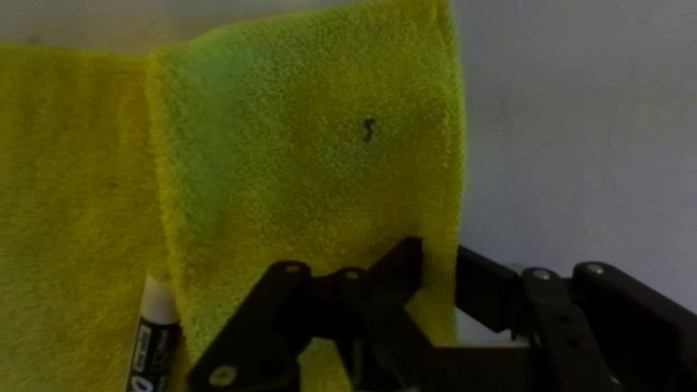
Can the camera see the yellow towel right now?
Yes.
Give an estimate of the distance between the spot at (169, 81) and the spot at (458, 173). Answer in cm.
10.7cm.
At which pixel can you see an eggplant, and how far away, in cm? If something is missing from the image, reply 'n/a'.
n/a
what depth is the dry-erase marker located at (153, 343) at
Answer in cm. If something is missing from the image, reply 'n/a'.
17.4cm.
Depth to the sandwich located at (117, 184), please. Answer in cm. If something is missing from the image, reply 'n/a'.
n/a
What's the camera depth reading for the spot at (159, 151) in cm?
14.6cm.
